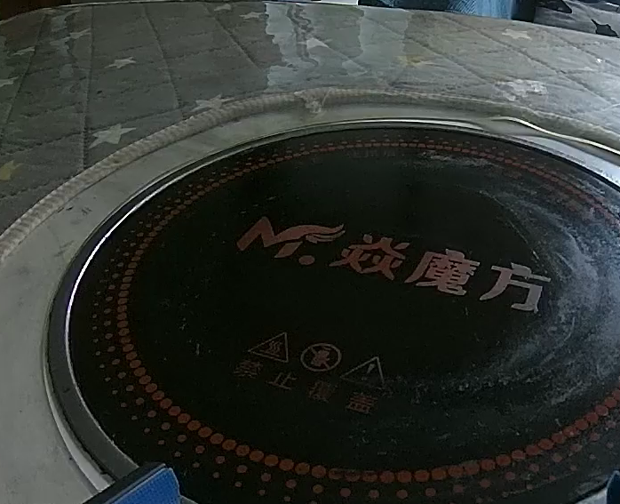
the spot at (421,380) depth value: 18 cm
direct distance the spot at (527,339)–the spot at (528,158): 13 cm
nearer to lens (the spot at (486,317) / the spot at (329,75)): the spot at (486,317)
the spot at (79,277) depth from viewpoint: 24 cm
